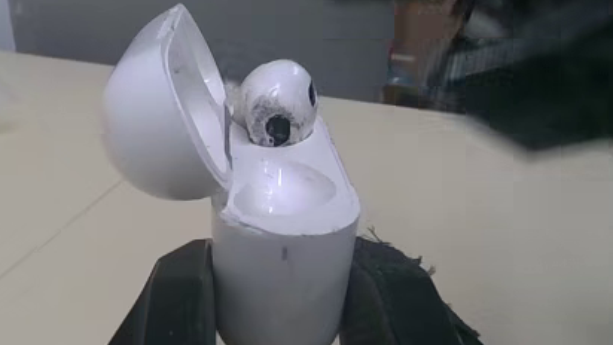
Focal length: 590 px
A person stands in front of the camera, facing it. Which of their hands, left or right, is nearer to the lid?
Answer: Right
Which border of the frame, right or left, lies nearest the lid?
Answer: Left
